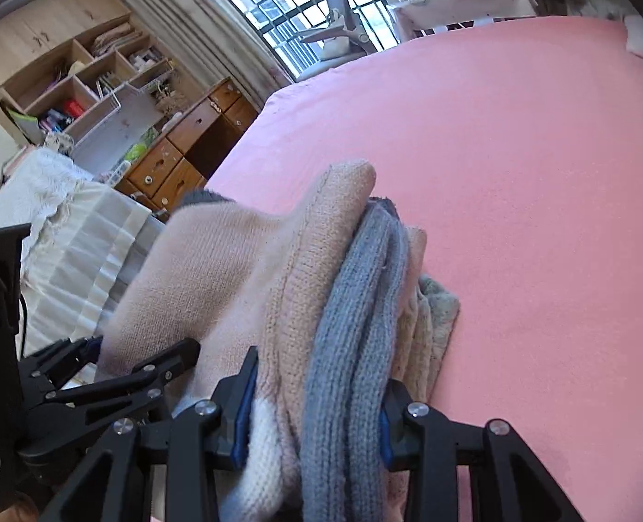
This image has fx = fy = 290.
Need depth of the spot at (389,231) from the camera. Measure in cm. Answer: 12.7 cm
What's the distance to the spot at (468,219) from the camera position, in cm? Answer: 24.0 cm
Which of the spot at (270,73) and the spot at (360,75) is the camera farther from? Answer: the spot at (270,73)
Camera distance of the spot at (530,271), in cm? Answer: 18.1 cm
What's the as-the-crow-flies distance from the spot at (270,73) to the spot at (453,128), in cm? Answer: 180.1 cm
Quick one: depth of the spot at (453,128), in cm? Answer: 32.7 cm
